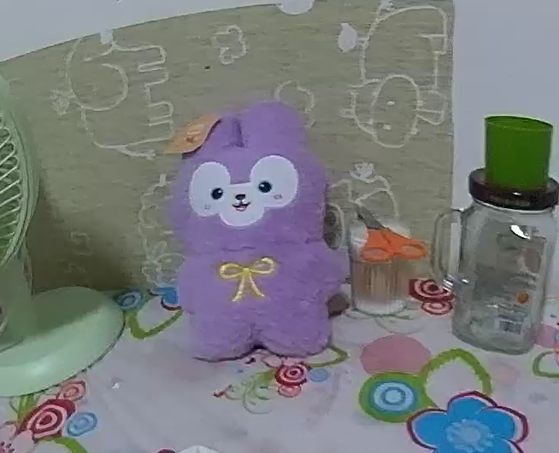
the spot at pixel 368,37 depth estimate: 46.1 cm.
the spot at pixel 0,130/the spot at pixel 291,377 closer to camera: The spot at pixel 0,130.
the spot at pixel 486,245 farther than the spot at pixel 343,446 by: 5.4 cm.
the spot at pixel 191,200 range from camera: 44.5 cm.
the spot at pixel 0,130–the spot at pixel 232,261 distance: 20.6 cm.
distance camera to the spot at pixel 232,261: 41.6 cm.
